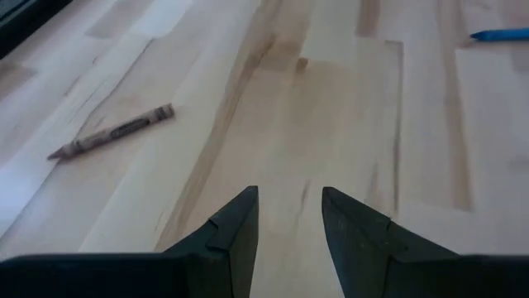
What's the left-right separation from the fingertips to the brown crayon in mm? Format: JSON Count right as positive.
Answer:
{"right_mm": -126}
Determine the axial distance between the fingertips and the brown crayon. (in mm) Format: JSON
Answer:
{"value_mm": 90}
